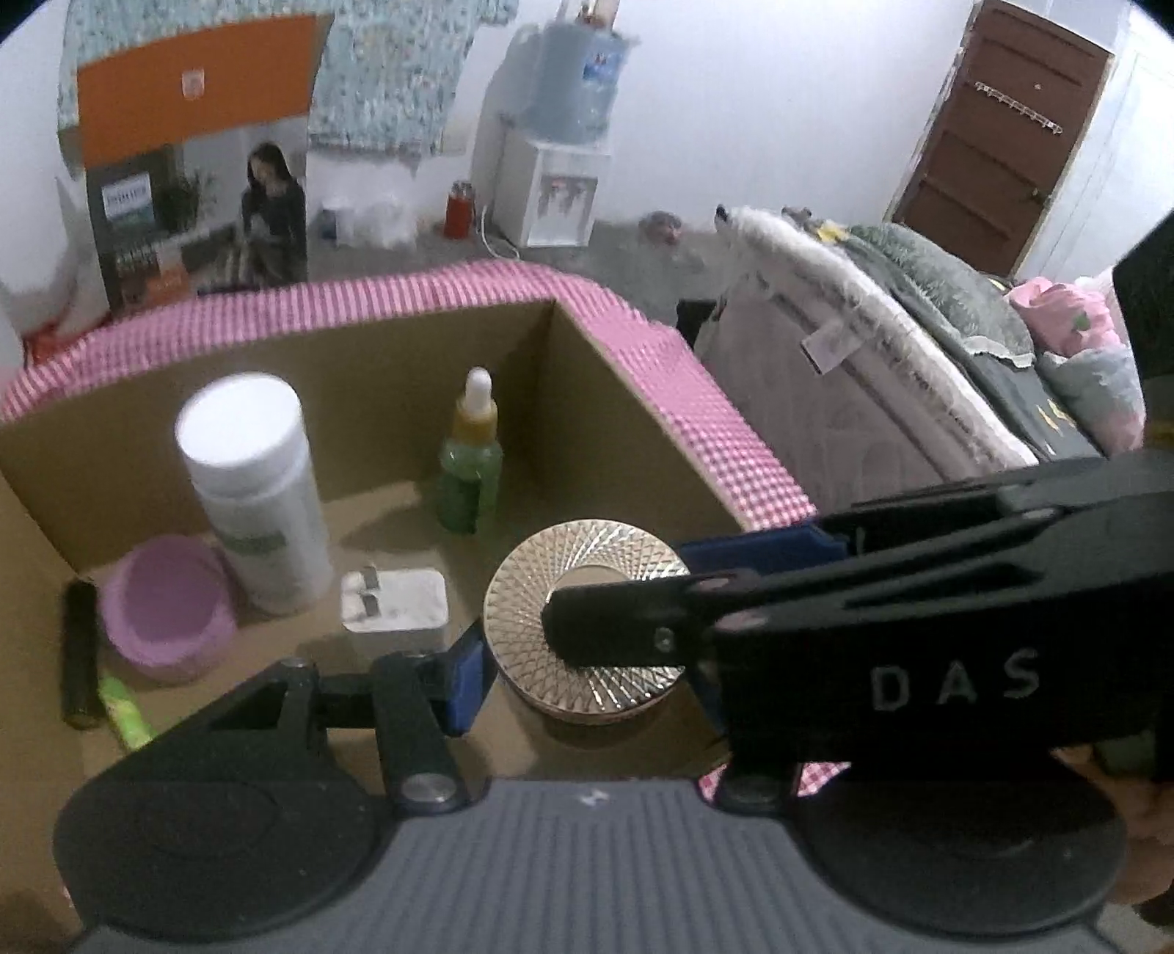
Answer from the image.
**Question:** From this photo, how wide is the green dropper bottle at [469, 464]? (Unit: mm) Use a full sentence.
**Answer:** For the green dropper bottle at [469, 464], the width is 30 millimetres.

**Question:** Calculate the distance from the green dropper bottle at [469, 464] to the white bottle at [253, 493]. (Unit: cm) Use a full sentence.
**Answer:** A string stretched from the green dropper bottle at [469, 464] to the white bottle at [253, 493] would measure 11 centimetres.

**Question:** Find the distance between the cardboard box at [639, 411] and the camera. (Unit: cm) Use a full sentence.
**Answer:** Seen from the camera, the cardboard box at [639, 411] lies at a depth of 23 centimetres.

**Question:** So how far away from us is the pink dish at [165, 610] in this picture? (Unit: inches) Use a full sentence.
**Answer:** The camera is separated from the pink dish at [165, 610] by 8 inches.

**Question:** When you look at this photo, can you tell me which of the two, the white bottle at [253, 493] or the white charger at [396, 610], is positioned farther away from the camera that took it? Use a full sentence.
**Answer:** Of the white bottle at [253, 493] and the white charger at [396, 610], the more distant from the viewpoint is the white charger.

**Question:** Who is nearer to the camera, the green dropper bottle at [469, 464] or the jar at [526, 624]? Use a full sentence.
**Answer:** For the green dropper bottle at [469, 464] versus the jar at [526, 624], closer to the camera is the jar.

